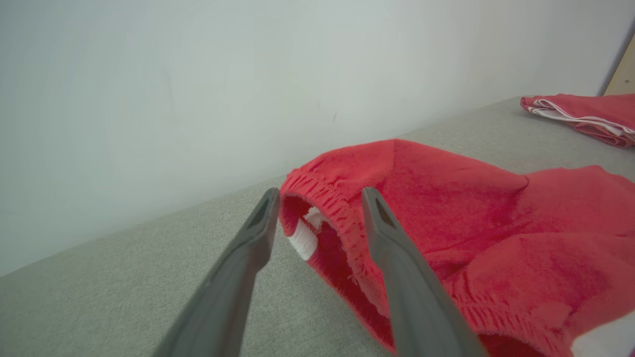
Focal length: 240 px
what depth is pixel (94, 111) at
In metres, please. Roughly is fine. 0.33 metres
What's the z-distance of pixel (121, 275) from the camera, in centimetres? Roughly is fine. 23 centimetres
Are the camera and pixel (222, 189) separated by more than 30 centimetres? Yes
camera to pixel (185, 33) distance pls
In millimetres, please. 333 millimetres
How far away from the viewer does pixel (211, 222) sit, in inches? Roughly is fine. 11 inches
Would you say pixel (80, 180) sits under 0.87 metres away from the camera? Yes
